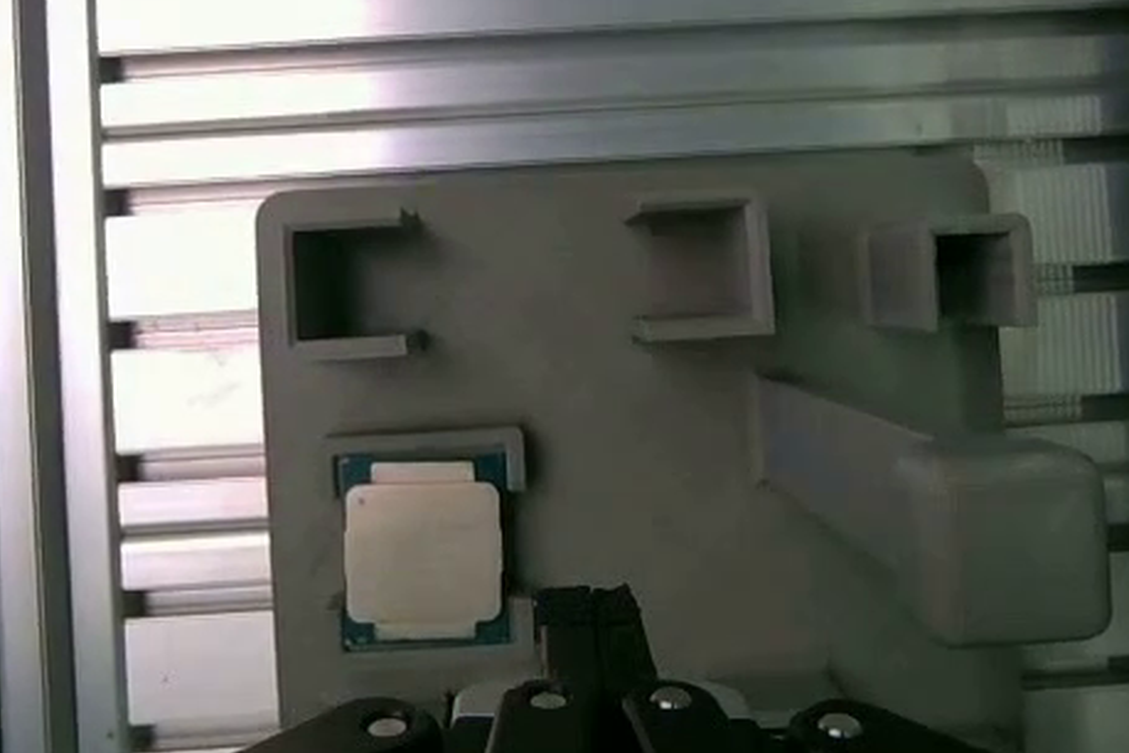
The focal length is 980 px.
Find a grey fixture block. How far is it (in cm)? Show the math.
Pixel: (985, 530)
Edge pixels: (908, 606), (947, 439)
Apparent size = √((947 - 908)² + (606 - 439)²) = 171 px
Actual size ≈ 2.8 cm
Depth = focal length × actual size / apparent size = 980 × 2.8 / 171 = 16.0 cm
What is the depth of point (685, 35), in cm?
29.7
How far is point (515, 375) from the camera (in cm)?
28.6
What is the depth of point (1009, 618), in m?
0.147
